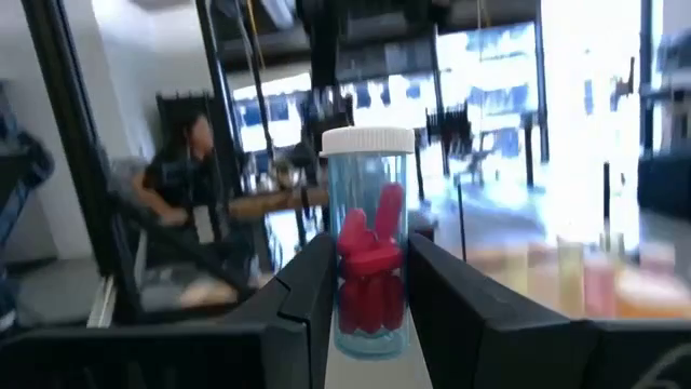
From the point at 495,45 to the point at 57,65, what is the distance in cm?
407.1

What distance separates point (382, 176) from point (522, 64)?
4.352 meters

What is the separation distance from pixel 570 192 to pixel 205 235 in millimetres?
3496

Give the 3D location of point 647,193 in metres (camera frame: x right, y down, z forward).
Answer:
(2.579, 0.000, 2.907)

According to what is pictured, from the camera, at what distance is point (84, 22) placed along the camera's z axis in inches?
129.95

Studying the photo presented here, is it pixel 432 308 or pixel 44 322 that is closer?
pixel 432 308

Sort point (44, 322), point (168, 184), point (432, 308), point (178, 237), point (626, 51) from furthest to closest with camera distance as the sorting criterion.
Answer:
point (626, 51) > point (168, 184) > point (44, 322) > point (178, 237) > point (432, 308)

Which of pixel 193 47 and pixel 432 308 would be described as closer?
pixel 432 308

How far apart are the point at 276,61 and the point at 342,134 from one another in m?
3.463

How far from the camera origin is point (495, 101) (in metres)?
3.803

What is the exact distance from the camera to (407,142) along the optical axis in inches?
3.66

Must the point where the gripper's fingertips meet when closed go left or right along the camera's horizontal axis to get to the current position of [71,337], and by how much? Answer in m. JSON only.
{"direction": "left", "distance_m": 0.036}

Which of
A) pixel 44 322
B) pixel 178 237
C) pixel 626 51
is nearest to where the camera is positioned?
pixel 178 237

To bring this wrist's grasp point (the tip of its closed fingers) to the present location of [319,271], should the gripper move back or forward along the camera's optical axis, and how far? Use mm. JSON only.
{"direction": "back", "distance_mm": 31}

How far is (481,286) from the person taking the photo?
7.2cm

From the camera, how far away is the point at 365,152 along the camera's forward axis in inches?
3.58

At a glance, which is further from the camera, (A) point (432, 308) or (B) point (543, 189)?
(B) point (543, 189)

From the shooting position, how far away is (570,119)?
3.752m

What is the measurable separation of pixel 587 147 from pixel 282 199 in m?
3.657

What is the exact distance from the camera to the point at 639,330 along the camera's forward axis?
0.116ft

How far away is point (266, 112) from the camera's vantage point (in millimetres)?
3297

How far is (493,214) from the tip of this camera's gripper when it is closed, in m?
3.461

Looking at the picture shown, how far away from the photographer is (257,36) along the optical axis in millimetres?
3236

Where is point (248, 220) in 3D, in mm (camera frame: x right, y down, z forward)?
(-439, 130, 1692)

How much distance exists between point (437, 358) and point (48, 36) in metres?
0.613

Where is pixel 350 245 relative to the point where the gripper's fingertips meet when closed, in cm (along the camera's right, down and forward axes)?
(-0.8, -0.5, -1.6)

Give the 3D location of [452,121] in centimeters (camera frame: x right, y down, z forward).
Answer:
(121.7, -78.1, 377.5)
